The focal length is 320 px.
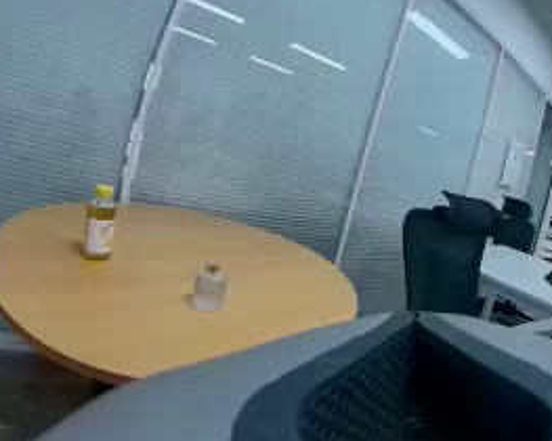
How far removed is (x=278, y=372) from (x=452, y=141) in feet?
7.279

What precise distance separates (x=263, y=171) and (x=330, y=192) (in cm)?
38.2

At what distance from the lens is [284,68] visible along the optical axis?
136.8 centimetres

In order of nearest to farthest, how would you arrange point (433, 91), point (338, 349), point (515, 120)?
point (338, 349) → point (433, 91) → point (515, 120)

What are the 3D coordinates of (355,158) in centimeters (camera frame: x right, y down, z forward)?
(41.3, -32.9, 165.7)

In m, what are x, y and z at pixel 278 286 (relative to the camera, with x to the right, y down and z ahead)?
(0.002, 0.180, 0.909)

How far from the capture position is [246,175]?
1.489m

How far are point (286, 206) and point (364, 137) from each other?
55.4 cm

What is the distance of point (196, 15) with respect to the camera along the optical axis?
118.2cm

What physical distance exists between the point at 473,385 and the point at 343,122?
5.284 ft

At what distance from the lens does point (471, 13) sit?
1.554 metres

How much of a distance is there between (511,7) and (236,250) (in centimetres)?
269.1

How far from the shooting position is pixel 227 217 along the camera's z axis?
4.984 feet

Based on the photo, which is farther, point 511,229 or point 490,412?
point 511,229

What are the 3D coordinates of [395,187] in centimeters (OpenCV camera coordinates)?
(70.4, -18.7, 181.8)

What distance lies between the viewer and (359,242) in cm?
184.1

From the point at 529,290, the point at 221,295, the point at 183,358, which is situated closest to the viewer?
the point at 183,358

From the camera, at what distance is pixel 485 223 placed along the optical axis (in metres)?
1.002

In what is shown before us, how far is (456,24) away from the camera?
1580 mm

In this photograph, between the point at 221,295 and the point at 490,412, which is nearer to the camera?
the point at 490,412

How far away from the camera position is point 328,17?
1.338 m

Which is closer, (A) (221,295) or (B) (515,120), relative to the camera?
(A) (221,295)

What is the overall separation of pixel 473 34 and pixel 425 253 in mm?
1738
